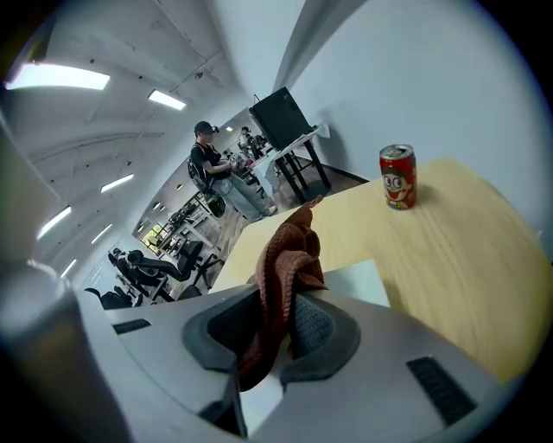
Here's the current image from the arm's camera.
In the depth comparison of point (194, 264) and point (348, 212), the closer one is point (348, 212).
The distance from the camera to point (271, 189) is 1.53m.
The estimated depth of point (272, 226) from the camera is 0.35m.
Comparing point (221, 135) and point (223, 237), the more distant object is point (221, 135).
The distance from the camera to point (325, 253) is 0.19m.
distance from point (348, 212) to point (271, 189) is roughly 1.35m
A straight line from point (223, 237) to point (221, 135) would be 3.50m long.
